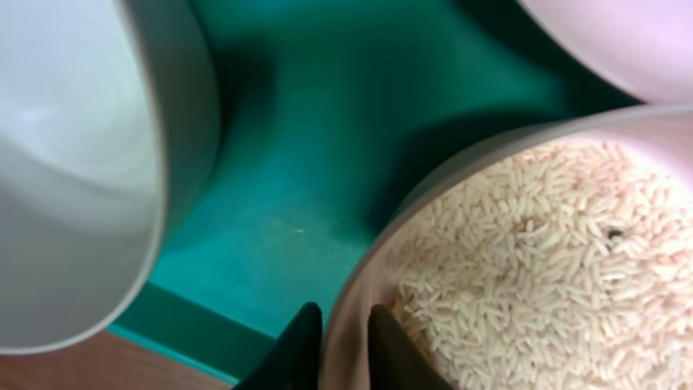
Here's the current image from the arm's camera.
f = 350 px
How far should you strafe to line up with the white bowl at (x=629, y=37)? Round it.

Looks like 0.07 meters to the right.

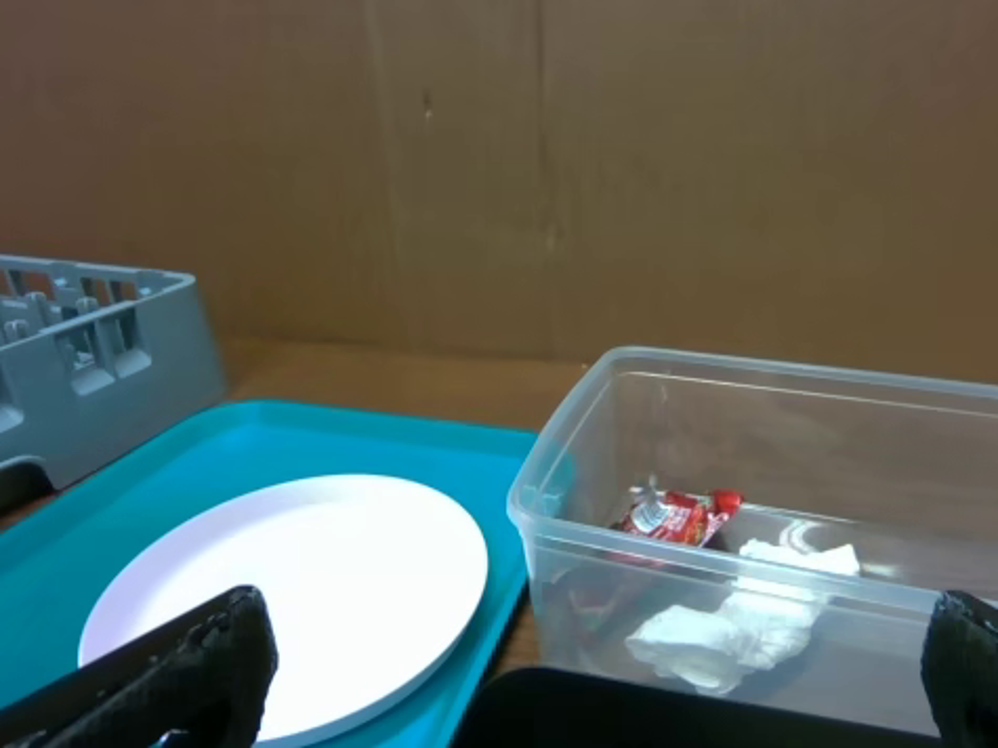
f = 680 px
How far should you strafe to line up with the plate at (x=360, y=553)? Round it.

Looks like 0.13 meters to the left.

